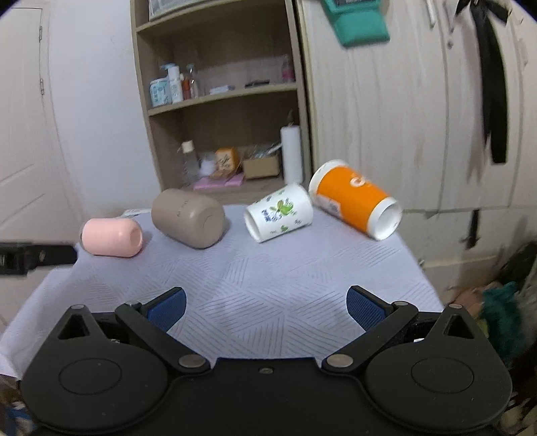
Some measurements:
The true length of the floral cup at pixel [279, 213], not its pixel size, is 10.2 centimetres.
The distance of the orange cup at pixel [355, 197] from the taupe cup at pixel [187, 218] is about 22.8 centimetres.
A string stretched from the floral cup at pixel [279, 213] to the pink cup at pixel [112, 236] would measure 25.0 centimetres.
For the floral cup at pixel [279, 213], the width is 5.8 centimetres.
